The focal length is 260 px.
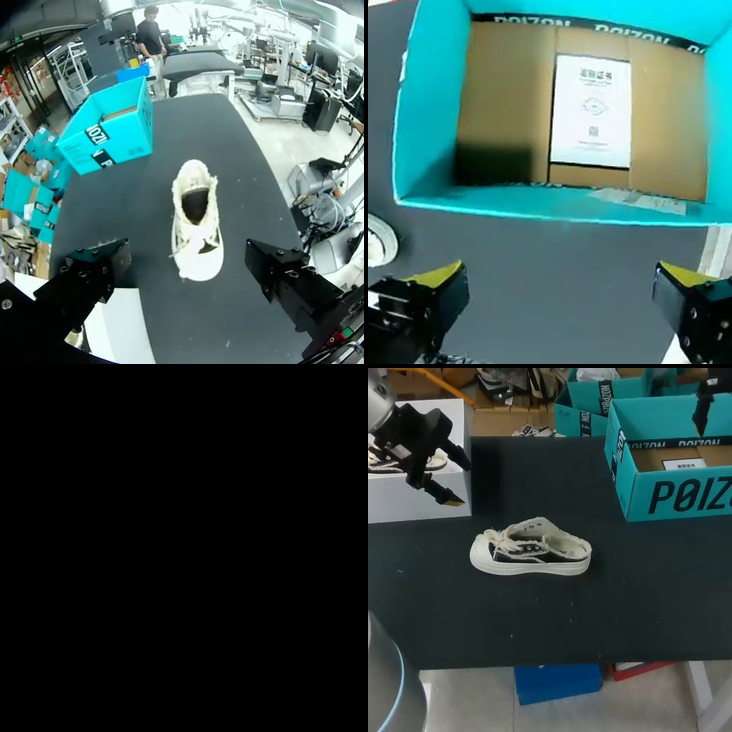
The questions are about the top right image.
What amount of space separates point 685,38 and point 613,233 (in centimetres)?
32.4

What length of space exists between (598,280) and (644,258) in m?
0.079

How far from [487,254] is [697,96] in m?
0.413

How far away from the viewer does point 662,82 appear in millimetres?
345

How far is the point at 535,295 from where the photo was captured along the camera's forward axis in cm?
37.3

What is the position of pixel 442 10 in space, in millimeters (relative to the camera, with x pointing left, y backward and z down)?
(134, -239, -207)

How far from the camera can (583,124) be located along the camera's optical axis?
0.355m

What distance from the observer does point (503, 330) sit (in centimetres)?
37.9

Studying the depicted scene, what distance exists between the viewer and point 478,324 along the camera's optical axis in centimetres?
37.9

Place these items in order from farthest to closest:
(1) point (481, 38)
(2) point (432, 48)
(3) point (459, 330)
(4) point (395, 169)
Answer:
(3) point (459, 330), (1) point (481, 38), (2) point (432, 48), (4) point (395, 169)

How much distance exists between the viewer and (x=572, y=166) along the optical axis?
36.0cm

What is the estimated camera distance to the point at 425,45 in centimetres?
22.7

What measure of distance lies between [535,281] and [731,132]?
0.364 metres

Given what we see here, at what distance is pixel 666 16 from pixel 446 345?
65.8 cm

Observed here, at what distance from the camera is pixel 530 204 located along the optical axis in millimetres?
246

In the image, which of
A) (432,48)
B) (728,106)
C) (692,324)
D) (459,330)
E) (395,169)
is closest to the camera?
(692,324)

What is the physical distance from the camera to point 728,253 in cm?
113.7

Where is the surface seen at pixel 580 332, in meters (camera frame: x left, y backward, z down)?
(-0.049, -0.377, 0.254)

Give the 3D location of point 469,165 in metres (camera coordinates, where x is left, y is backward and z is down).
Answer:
(0.118, -0.359, -0.024)

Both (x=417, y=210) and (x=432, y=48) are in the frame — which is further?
(x=417, y=210)

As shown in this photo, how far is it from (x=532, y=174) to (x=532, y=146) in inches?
1.55

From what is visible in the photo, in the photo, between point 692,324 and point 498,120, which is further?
point 498,120

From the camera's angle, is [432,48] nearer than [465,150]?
Yes
